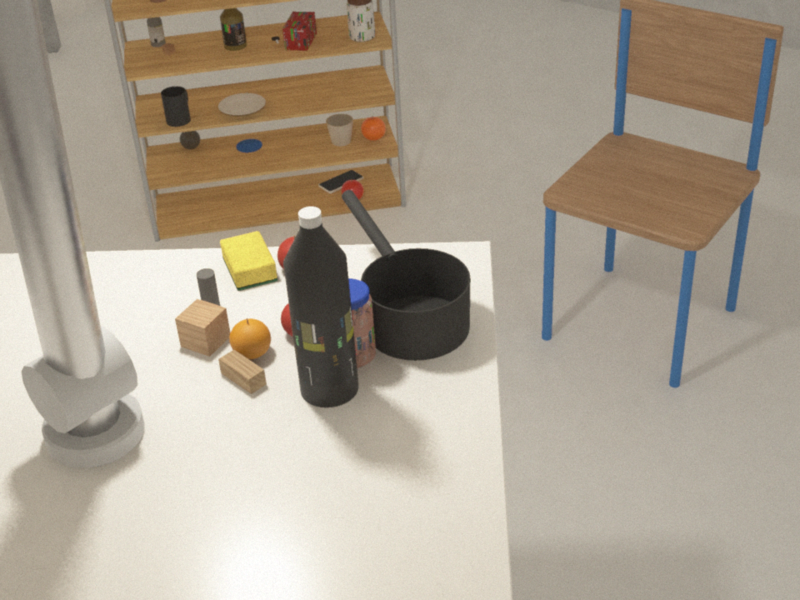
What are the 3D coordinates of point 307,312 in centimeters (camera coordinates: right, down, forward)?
(-12.8, 1.8, 160.2)

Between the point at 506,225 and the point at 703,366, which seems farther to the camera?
the point at 506,225

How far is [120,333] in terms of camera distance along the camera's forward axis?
1.872 metres

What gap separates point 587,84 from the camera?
14.588 ft

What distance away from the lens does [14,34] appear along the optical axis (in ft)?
4.056

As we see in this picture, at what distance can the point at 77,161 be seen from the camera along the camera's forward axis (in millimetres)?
4164

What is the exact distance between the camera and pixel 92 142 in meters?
4.273

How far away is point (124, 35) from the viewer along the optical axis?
3.581m

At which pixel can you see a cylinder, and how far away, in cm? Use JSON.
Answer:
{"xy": [207, 286], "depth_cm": 187.6}

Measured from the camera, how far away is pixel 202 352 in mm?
1817

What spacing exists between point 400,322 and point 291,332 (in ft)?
0.615

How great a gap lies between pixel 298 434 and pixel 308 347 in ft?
0.418

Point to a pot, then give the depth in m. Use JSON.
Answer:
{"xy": [412, 292], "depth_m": 1.903}

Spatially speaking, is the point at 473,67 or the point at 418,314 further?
the point at 473,67

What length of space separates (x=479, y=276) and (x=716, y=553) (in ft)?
3.431

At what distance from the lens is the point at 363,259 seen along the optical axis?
2.006 meters

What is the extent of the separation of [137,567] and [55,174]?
0.506 meters

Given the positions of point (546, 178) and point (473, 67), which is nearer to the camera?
point (546, 178)

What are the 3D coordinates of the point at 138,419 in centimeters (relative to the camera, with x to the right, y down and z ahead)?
(-37.3, 17.1, 165.6)
